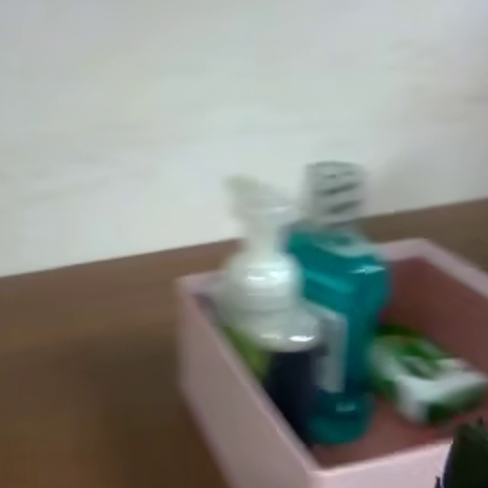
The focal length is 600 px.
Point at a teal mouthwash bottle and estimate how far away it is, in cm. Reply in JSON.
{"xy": [345, 270], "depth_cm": 33.3}
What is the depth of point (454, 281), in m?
0.414
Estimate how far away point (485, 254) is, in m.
0.633
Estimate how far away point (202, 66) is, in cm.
61.4
